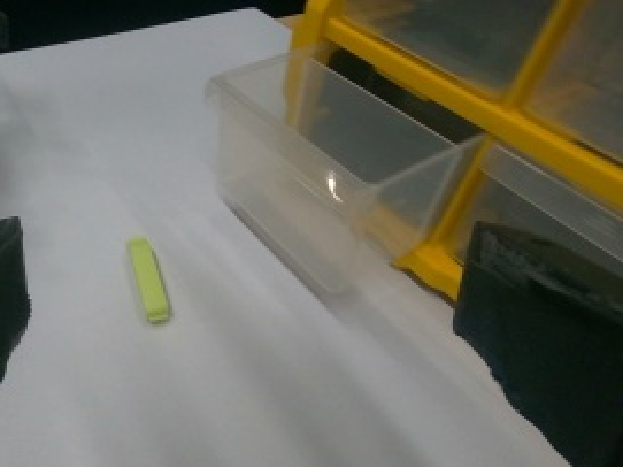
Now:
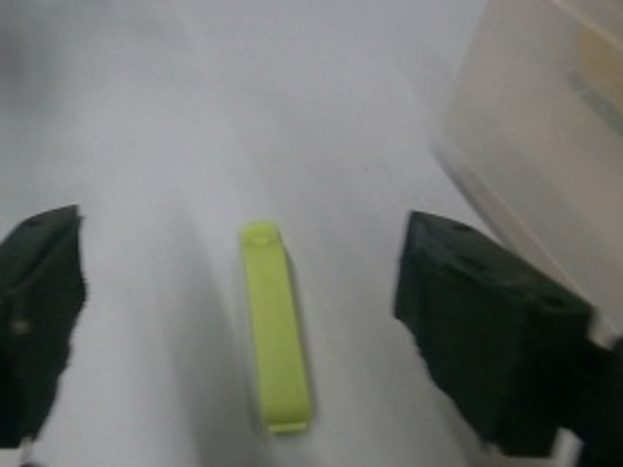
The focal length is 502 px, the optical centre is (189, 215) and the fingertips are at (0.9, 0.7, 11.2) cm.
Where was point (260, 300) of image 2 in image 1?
[139, 266]
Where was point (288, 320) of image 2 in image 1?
[154, 273]
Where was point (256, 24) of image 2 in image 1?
[125, 141]
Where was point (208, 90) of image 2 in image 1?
[101, 176]
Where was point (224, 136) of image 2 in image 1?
[112, 199]
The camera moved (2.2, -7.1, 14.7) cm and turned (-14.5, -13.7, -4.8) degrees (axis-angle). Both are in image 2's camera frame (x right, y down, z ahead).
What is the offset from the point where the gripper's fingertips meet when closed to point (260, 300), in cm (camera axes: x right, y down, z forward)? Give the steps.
Same point in image 1: (139, 266)
Lens distortion: small
With the camera's turn undone = (139, 266) rotated by (14.5, 13.7, 4.8) degrees = (262, 138)
Disparity in y = 138 − 300 = -162 px
Pixels from centre = 138 − 215 = -77 px
Depth = (focal length × move down − pixels from centre × move ahead) ÷ disparity = (502 × (-7.1) − (-77) × 14.7) ÷ (-162) = (-3564.2 − (-1131.9)) ÷ (-162) = -2432.3 ÷ (-162) = 15.0 cm
Right of the camera = (x − centre x) × depth ÷ focal length = (260 − 189) × 15.0 ÷ 502 = 2.1 cm
Down from the camera = (y − centre y) × depth ÷ focal length = (300 − 215) × 15.0 ÷ 502 = 2.5 cm
Offset = (right, down, depth) − fingertips = (2.1, 2.5, 15.0) − (0.9, 0.7, 11.2) = (1.2, 1.8, 3.8) cm
Between the fingers? no
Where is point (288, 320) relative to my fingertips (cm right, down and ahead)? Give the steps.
Same point in image 1: (154, 273)
Lens distortion: small
With the camera's turn undone = (154, 273) rotated by (14.5, 13.7, 4.8) degrees = (276, 147)
Disparity in y = 147 − 320 = -173 px
Pixels from centre = 147 − 215 = -68 px
Depth = (focal length × move down − pixels from centre × move ahead) ÷ disparity = (502 × (-7.1) − (-68) × 14.7) ÷ (-173) = (-3564.2 − (-999.6)) ÷ (-173) = -2564.6 ÷ (-173) = 14.8 cm
Right of the camera = (x − centre x) × depth ÷ focal length = (288 − 189) × 14.8 ÷ 502 = 2.9 cm
Down from the camera = (y − centre y) × depth ÷ focal length = (320 − 215) × 14.8 ÷ 502 = 3.1 cm
Offset = (right, down, depth) − fingertips = (2.9, 3.1, 14.8) − (0.9, 0.7, 11.2) = (2.0, 2.4, 3.6) cm
Between the fingers? no
